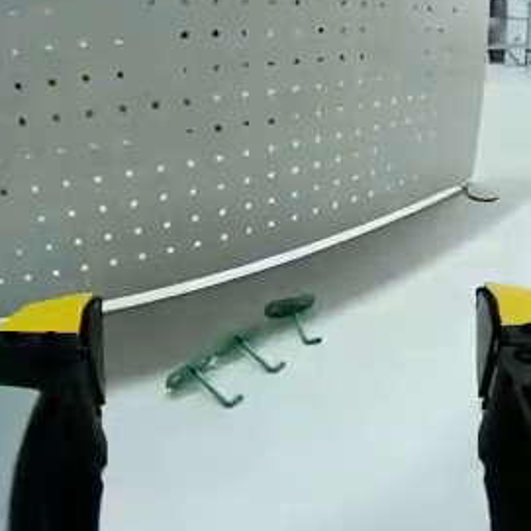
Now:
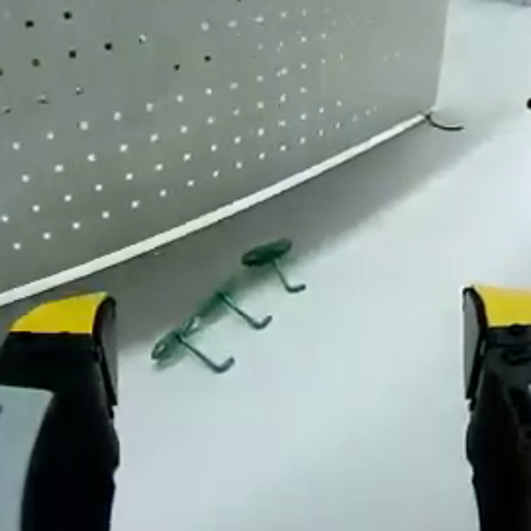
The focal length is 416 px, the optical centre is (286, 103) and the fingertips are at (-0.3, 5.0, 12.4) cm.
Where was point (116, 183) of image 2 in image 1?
[154, 229]
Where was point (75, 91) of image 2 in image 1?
[124, 141]
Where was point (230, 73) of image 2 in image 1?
[267, 137]
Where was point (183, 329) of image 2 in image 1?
[199, 365]
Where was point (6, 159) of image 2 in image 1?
[56, 194]
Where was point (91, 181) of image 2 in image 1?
[131, 224]
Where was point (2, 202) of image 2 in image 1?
[48, 232]
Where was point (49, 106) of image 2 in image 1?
[99, 153]
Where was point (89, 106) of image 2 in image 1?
[135, 157]
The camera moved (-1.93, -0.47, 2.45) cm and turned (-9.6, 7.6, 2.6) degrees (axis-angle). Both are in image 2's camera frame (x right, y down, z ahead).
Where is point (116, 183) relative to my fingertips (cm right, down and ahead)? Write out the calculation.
Match in image 1: (154, 229)
Lens distortion: too large to triangulate
Estimated depth ≈ 29.4 cm
Right of the camera ≈ -12.9 cm
Down from the camera ≈ 6.1 cm
Offset = (right, down, depth) − fingertips = (-12.9, 6.1, 29.4) − (-0.3, 5.0, 12.4) = (-12.6, 1.1, 17.0) cm
Would the fingertips close on that exact spot? no
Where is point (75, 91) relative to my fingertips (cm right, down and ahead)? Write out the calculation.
Match in image 1: (124, 141)
Lens distortion: too large to triangulate
Estimated depth ≈ 25.5 cm
Right of the camera ≈ -14.2 cm
Down from the camera ≈ -0.9 cm
Offset = (right, down, depth) − fingertips = (-14.2, -0.9, 25.5) − (-0.3, 5.0, 12.4) = (-13.9, -5.9, 13.1) cm
Would the fingertips close on that exact spot? no
